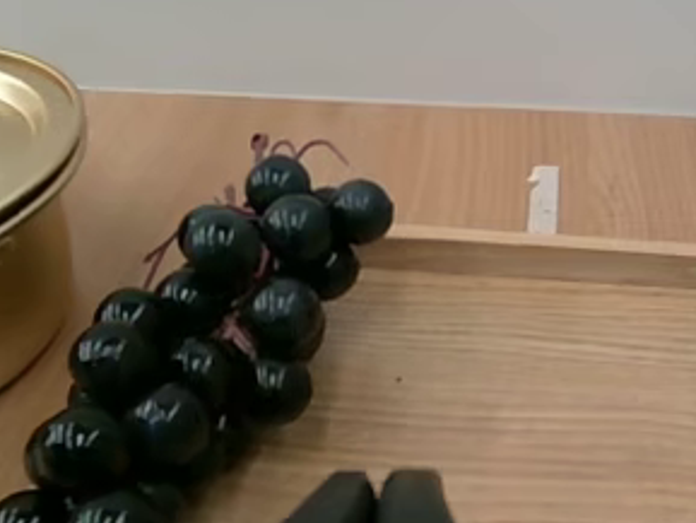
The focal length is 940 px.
What depth would a depth sensor at the camera report for the wooden tray seen at 675,468?
0.267m from the camera.
Next: depth of point 682,126 minus depth of point 109,516.
Roughly 0.233m farther from the camera.
which is deeper point 51,165 or the grapes seen at 196,369
The farther one is point 51,165.
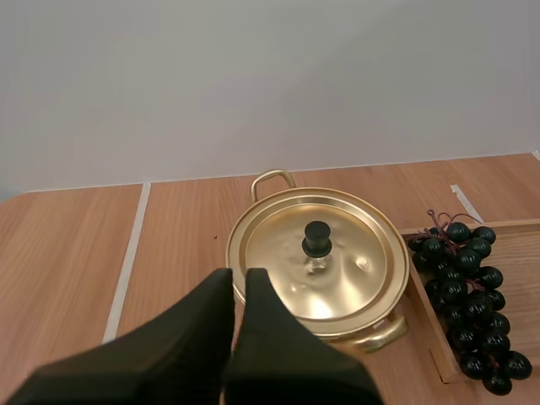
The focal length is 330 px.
What depth would a depth sensor at the camera report for the black knob seen at 318,238?
0.289m from the camera.
which is deeper point 191,149 or the gold pot seen at 316,262
The farther one is point 191,149.
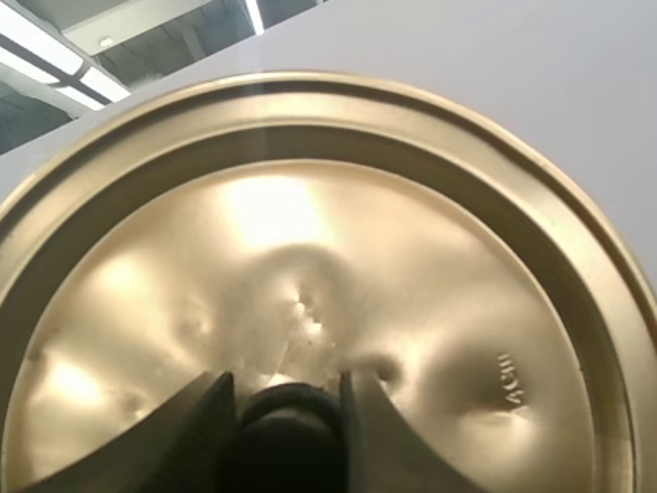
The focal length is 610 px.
What depth would a depth sensor at the camera report for the lid knob seen at 286,479?
0.115m from the camera.
which is deeper point 162,2 or point 653,164
The farther one is point 162,2.
